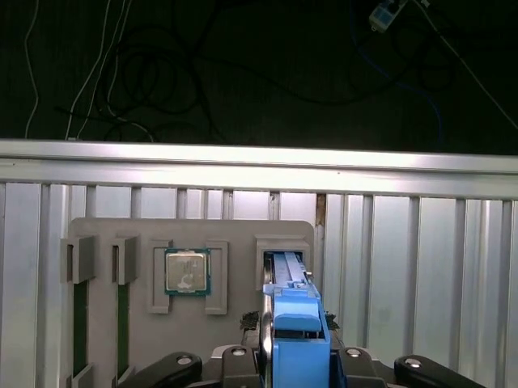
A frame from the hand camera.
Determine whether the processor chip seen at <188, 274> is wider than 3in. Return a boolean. False
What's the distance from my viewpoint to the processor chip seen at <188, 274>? The depth is 25.4cm.
